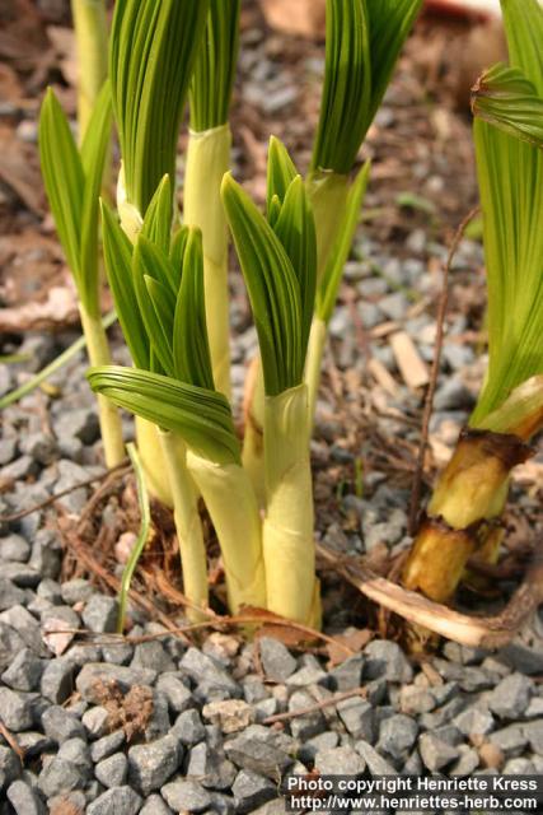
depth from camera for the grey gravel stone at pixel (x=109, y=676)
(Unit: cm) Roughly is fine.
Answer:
62
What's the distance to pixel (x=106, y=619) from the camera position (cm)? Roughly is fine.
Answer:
64
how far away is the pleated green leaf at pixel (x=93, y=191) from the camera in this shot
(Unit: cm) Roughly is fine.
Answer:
63
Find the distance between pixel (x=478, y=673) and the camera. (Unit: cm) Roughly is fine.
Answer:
66
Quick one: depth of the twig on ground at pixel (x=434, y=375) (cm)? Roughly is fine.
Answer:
66
